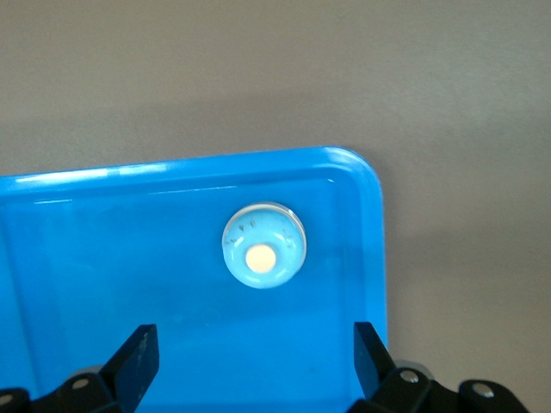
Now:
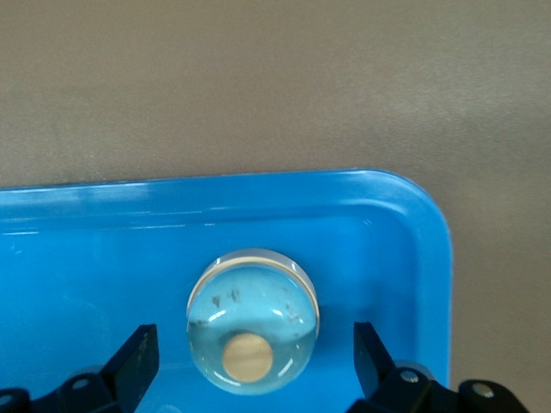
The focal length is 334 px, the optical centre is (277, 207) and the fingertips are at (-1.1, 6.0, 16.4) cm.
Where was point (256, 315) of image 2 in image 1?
[265, 234]
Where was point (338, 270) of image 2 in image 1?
[318, 216]
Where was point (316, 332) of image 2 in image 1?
[303, 256]
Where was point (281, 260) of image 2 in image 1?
[281, 207]
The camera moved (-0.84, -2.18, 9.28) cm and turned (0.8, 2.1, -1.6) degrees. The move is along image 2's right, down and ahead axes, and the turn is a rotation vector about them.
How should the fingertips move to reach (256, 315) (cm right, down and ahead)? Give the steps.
Match in image 1: (265, 234)
Lens distortion: small
With the camera's turn undone = (265, 234) rotated by (-0.8, -2.1, 1.6) degrees = (252, 238)
Shift in y = 238 - 315 = -77 px
Pixels from centre = 238 - 207 = 31 px
Depth = (focal length × move down - pixels from centre × move ahead) / shift = (334 × (-2.18) - 31 × 9.28) / (-77) = (-728.12 - 287.68) / (-77) = -1015.8 / (-77) = 13.2 cm
Right of the camera = (x - centre x) × depth / focal length = (256 - 277) × 13.2 / 334 = -0.8 cm
Down from the camera = (y - centre y) × depth / focal length = (315 - 207) × 13.2 / 334 = 4.3 cm
Offset = (right, down, depth) - fingertips = (-0.8, 4.3, 13.2) - (-1.1, 6.0, 16.4) = (0.3, -1.7, -3.2) cm
Is that point where the fingertips would close? no
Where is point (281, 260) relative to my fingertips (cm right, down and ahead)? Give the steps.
Match in image 1: (281, 207)
Lens distortion: small
With the camera's turn undone = (281, 207) rotated by (-0.8, -2.1, 1.6) degrees = (269, 212)
Shift in y = 212 - 260 = -48 px
Pixels from centre = 212 - 207 = 5 px
Depth = (focal length × move down - pixels from centre × move ahead) / shift = (334 × (-2.18) - 5 × 9.28) / (-48) = (-728.12 - 46.4) / (-48) = -774.52 / (-48) = 16.1 cm
Right of the camera = (x - centre x) × depth / focal length = (281 - 277) × 16.1 / 334 = 0.2 cm
Down from the camera = (y - centre y) × depth / focal length = (260 - 207) × 16.1 / 334 = 2.6 cm
Offset = (right, down, depth) - fingertips = (0.2, 2.6, 16.1) - (-1.1, 6.0, 16.4) = (1.3, -3.4, -0.3) cm
Is that point where the fingertips would close? no
